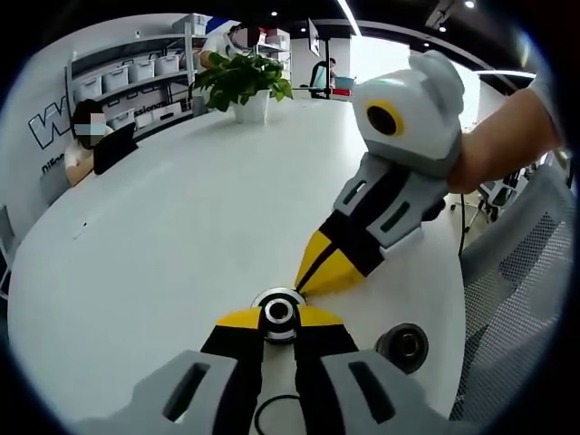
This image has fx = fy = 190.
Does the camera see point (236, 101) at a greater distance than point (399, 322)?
yes
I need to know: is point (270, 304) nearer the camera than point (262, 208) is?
yes
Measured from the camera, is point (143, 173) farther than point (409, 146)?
yes
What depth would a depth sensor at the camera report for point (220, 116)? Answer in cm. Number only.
85.9
